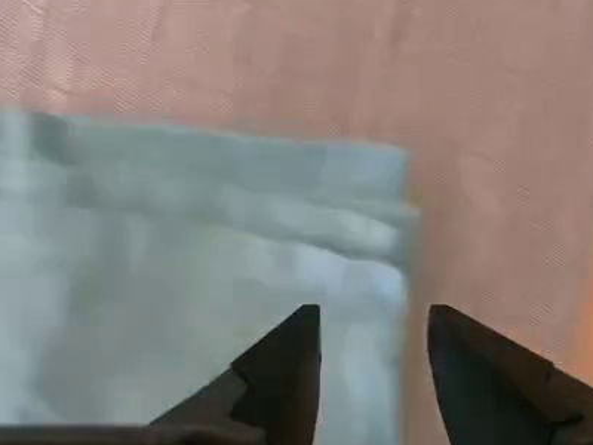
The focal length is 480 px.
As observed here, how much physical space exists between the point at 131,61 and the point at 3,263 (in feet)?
0.24

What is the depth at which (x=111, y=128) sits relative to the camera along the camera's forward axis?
0.16 metres

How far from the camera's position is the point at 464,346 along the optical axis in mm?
81

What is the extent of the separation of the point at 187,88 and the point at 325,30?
5.2 cm

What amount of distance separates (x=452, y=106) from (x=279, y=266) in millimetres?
86

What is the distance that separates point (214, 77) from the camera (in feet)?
0.54

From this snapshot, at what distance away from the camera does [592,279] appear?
184mm

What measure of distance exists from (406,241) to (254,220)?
5.6 cm

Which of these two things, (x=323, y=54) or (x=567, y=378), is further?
(x=323, y=54)

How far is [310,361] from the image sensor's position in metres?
0.08

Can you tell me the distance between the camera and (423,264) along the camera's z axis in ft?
0.57

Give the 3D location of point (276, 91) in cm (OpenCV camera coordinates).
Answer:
(-0.7, -4.5, 16.7)

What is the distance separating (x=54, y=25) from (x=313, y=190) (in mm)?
97

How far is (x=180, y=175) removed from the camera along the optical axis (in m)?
0.16

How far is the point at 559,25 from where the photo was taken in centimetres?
18.0

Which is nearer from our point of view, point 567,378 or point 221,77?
point 567,378

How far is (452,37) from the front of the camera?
0.17m

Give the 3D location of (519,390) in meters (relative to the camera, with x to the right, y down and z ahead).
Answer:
(0.031, 0.023, 0.064)

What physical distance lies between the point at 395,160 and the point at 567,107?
2.90 inches

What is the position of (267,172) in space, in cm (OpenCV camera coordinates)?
(-1.0, -1.7, 16.8)
